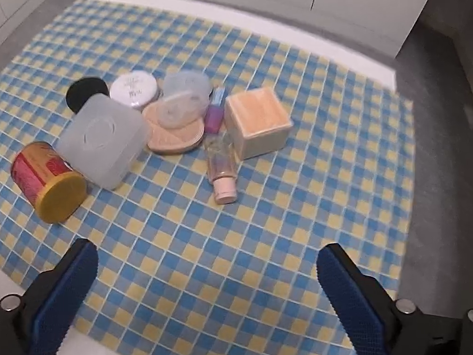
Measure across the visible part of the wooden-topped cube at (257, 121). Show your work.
True size ≈ 6.5 cm
Edge pixels: (248, 90), (267, 152)
Apparent size = √((267 − 248)² + (152 − 90)²) = 65 px
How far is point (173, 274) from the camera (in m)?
0.243
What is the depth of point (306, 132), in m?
0.308
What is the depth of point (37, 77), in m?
0.349
